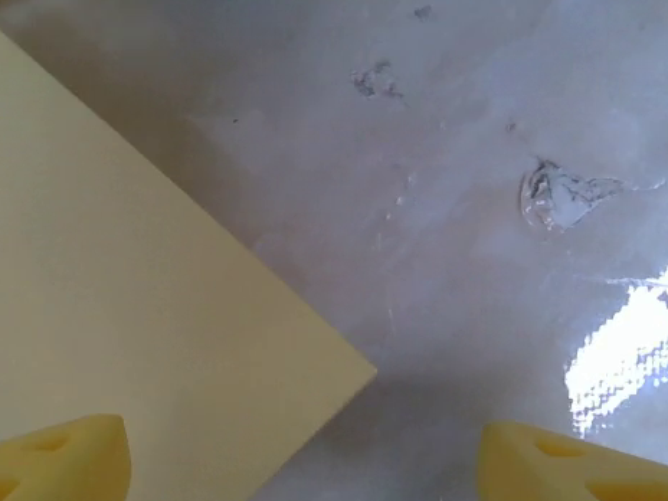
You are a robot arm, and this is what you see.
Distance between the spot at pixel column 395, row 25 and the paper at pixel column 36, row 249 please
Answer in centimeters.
Going straight from the spot at pixel column 395, row 25 to the paper at pixel column 36, row 249 covers 8 centimeters.
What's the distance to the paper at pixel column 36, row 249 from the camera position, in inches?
The z-distance from the camera to the paper at pixel column 36, row 249 is 4 inches.
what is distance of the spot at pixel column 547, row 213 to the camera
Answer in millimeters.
In this image, the depth of the spot at pixel column 547, row 213 is roughly 110 millimeters.
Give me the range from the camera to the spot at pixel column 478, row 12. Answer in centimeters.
The distance between the lens and the spot at pixel column 478, row 12 is 11 centimeters.
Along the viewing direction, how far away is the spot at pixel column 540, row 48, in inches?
From the lens, the spot at pixel column 540, row 48 is about 4 inches away.
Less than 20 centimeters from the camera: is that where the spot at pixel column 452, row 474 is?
yes
